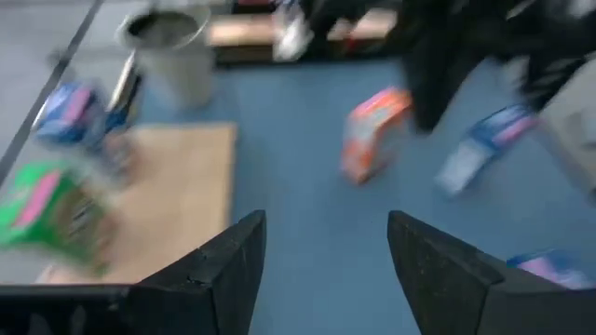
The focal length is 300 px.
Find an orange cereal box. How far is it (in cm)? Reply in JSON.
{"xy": [373, 126], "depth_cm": 36.3}
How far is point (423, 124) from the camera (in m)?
0.228
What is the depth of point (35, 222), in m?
0.250
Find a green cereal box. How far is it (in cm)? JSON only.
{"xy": [54, 219], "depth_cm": 27.0}
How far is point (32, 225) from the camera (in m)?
0.247
